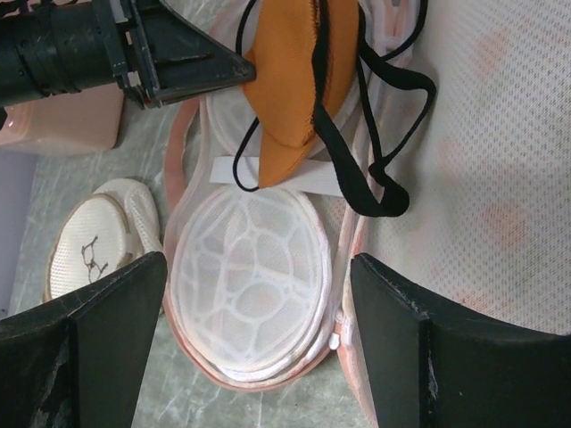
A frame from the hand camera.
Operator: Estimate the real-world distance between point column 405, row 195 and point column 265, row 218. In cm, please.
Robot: 12.2 cm
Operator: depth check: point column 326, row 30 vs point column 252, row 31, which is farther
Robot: point column 252, row 31
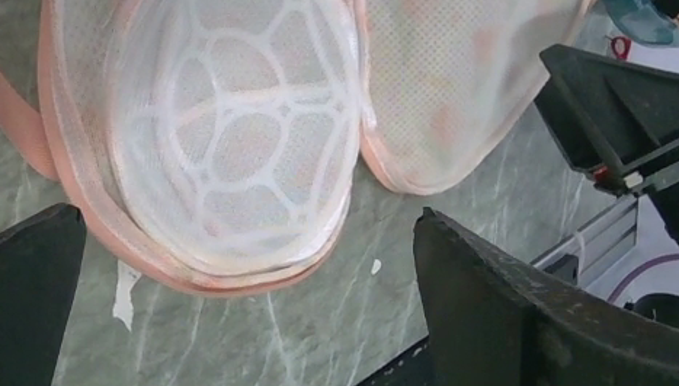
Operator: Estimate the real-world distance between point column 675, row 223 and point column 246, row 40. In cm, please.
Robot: 27.0 cm
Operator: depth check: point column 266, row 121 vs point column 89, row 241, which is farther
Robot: point column 266, row 121
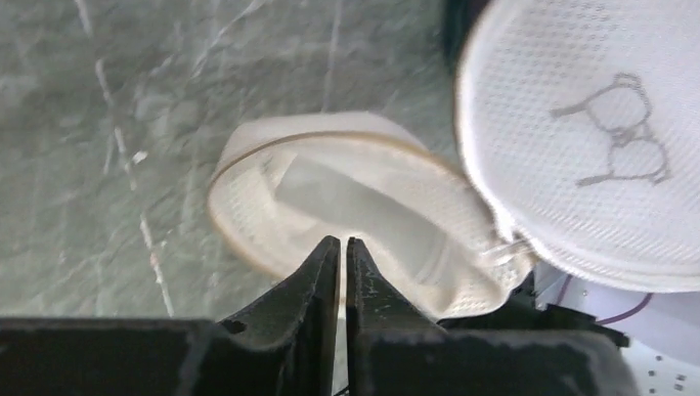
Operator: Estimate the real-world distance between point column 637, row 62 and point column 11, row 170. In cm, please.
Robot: 31.1 cm
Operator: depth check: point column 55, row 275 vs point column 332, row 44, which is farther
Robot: point column 332, row 44
